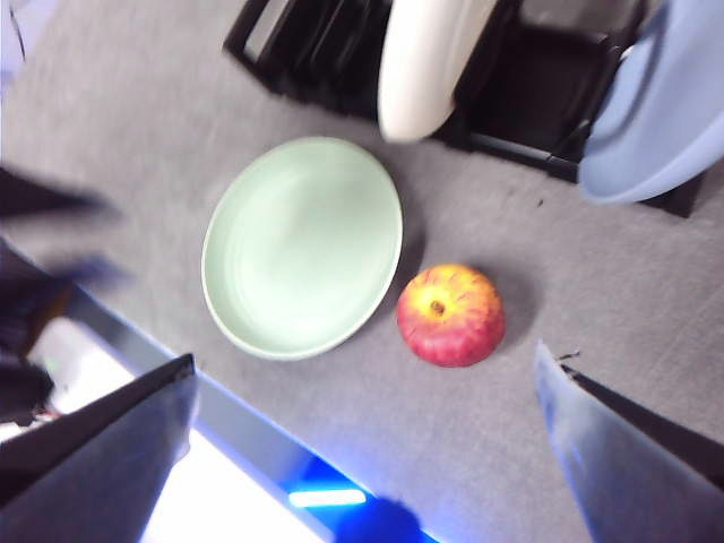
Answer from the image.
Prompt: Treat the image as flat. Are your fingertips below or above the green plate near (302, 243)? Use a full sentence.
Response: The fingertips appear below the green plate near (302, 243) in the image.

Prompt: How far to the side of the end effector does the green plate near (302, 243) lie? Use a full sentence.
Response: To line the gripper up with the green plate, it needs to move 6.1 cm to the left.

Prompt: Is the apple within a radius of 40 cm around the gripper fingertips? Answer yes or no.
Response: Yes

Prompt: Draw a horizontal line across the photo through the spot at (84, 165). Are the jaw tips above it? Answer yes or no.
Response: No.

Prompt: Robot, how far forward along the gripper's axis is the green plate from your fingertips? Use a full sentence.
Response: Counting only the direction the gripper points, the green plate is ahead of the jaw tips by 32.3 cm.

